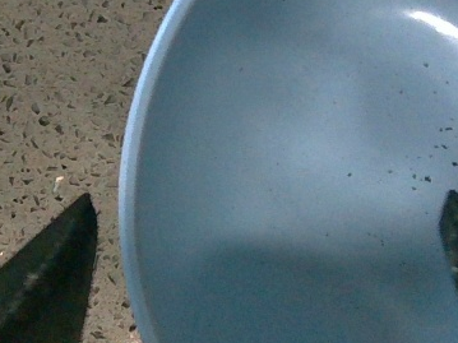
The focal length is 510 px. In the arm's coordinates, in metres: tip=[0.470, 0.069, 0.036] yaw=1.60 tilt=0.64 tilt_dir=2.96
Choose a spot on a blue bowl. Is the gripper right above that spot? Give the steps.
Blue bowl: pixel (396, 37)
Going straight down, the gripper lands at: (234, 200)
Gap right in the image ~ 0.042 m
Gap up in the image ~ 0.043 m
Image right, in the arm's axes = (cos(yaw), sin(yaw)) = (cos(1.60), sin(1.60)) = (-0.029, 1.000)
Image up, in the arm's axes = (-sin(yaw), cos(yaw)) = (-1.000, -0.029)
Move = gap right * image right + gap up * image up = 0.042 * (-0.029, 1.000) + 0.043 * (-1.000, -0.029) = (-0.044, 0.041) m
New position = tip + move = (0.470, 0.069) + (-0.044, 0.041) = (0.426, 0.110) m
Distance to move = sqrt((-0.044)**2 + 0.041**2) = 0.060 m
Lined up (within 0.02 m)? 0.060 >= 0.02, so no
